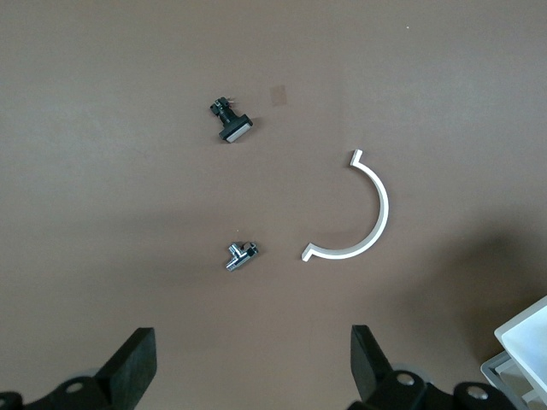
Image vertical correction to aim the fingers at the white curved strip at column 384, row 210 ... Up
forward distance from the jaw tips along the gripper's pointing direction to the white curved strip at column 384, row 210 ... 36.1 cm
